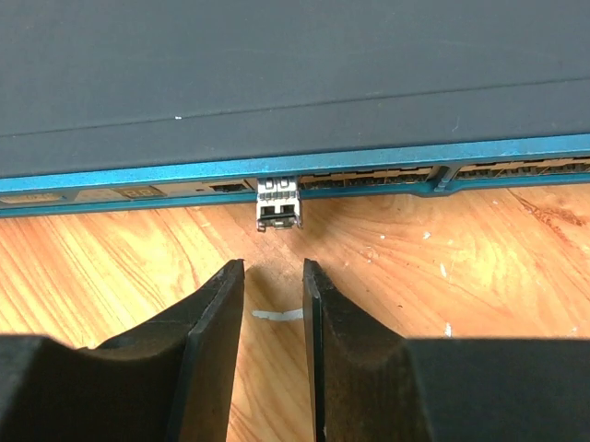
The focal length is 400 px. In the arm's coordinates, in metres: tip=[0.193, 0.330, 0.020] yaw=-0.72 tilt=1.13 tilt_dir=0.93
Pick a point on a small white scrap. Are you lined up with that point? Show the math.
Small white scrap: pixel (290, 315)
Spot straight below the gripper: (276, 272)
Gap right in the picture ≈ 0.005 m
Gap up in the picture ≈ -0.017 m
Picture right, in the arm's axes = (cos(yaw), sin(yaw)) = (cos(-0.72), sin(-0.72)) = (0.752, -0.659)
Picture up, in the arm's axes = (-sin(yaw), cos(yaw)) = (0.659, 0.752)
Move = gap right * picture right + gap up * picture up = 0.005 * (0.752, -0.659) + (-0.017) * (0.659, 0.752) = (-0.007, -0.016) m
Target = tip + move = (0.193, 0.330) + (-0.007, -0.016) = (0.186, 0.314) m
Length of the move = sqrt((-0.007)^2 + (-0.016)^2) = 0.017 m
Lined up (within 0.02 m)? 0.017 < 0.02, so yes
